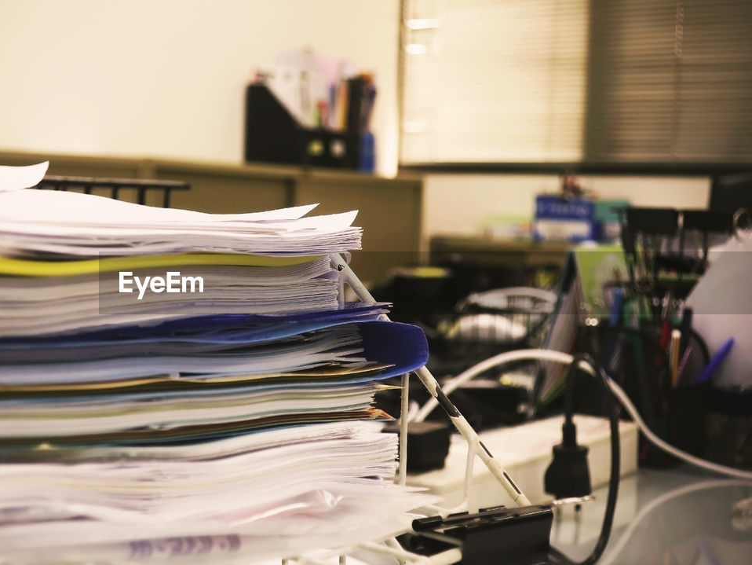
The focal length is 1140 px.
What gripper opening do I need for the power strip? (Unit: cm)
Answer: about 5.5 cm
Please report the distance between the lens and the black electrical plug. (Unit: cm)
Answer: about 77.2 cm
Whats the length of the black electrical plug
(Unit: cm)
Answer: about 5.3 cm
